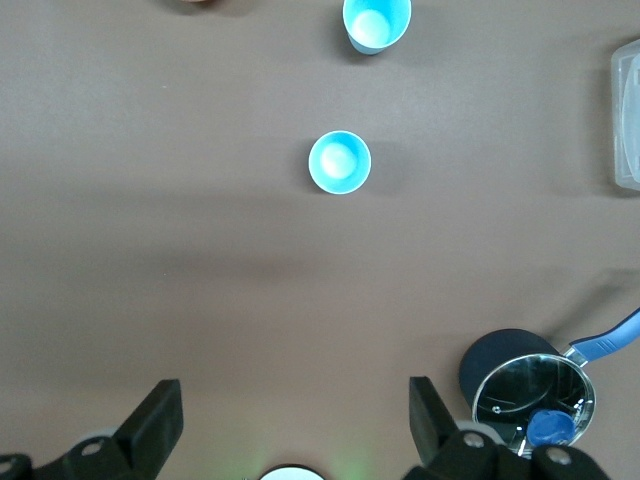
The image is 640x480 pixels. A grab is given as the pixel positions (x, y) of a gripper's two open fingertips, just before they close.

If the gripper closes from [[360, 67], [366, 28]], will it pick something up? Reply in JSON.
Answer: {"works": true}

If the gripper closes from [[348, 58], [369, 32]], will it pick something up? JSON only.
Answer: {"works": true}

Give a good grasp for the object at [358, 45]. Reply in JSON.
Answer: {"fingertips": [[350, 53], [364, 35]]}

